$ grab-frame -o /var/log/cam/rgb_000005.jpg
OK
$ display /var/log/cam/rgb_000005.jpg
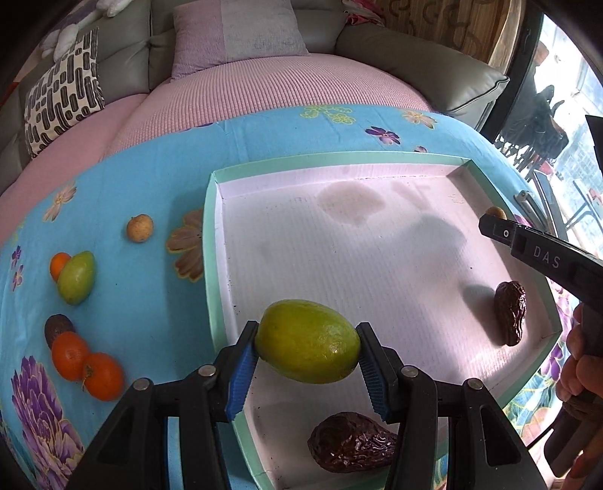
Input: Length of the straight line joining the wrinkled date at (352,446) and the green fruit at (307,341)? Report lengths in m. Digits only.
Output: 0.06
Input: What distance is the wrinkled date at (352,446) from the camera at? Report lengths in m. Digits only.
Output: 0.08
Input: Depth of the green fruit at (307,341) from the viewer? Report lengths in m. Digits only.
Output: 0.09
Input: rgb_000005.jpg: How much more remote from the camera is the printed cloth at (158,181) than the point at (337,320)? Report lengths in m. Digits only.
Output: 0.10
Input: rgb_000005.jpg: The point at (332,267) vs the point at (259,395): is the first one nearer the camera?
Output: no
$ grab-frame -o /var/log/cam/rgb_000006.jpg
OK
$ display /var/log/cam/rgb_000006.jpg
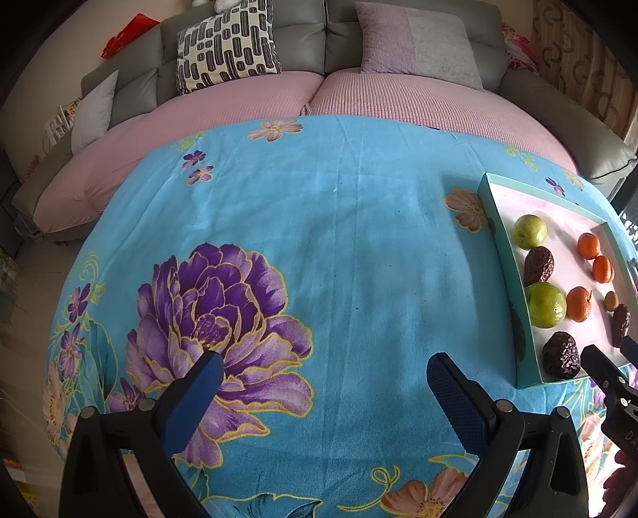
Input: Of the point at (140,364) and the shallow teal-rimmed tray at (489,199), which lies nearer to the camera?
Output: point at (140,364)
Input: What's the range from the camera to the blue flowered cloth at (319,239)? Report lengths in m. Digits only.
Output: 0.21
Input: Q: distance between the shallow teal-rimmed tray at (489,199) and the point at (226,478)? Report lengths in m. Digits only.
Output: 0.34
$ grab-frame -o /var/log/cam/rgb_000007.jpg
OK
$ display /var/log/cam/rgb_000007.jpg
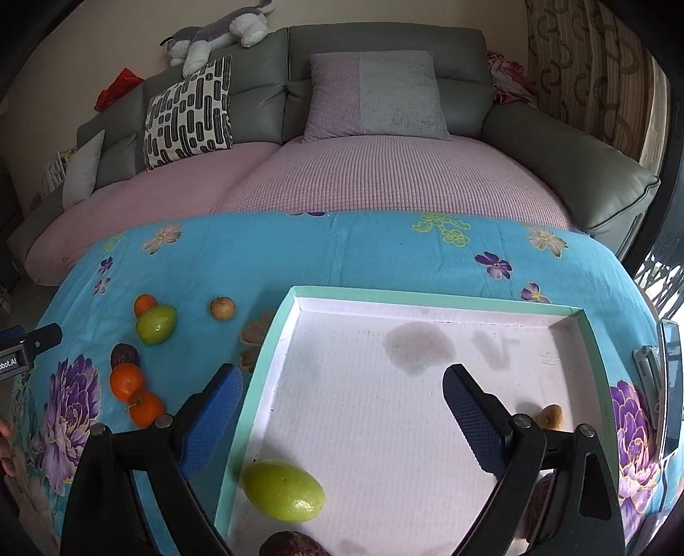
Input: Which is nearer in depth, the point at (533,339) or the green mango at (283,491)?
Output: green mango at (283,491)
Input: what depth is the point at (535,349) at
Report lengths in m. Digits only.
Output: 0.19
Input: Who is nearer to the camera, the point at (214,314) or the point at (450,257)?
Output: point at (214,314)
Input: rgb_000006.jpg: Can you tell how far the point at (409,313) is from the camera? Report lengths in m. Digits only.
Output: 0.17
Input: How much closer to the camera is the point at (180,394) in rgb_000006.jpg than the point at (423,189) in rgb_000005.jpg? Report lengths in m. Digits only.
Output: 0.14
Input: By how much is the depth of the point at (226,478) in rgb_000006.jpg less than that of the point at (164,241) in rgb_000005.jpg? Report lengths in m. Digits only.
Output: 0.05
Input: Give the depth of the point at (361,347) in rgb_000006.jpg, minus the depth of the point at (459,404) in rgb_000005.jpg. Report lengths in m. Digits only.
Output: 0.10
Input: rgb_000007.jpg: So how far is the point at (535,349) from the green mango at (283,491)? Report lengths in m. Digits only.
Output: 0.23
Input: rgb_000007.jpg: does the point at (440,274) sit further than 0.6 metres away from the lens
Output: no
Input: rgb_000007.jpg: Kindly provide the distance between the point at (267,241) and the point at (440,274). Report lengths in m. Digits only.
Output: 0.21
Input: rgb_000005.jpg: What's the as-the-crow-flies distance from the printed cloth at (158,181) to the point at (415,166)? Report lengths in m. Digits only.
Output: 0.27
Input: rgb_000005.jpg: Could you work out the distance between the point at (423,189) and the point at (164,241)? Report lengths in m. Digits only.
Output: 0.25
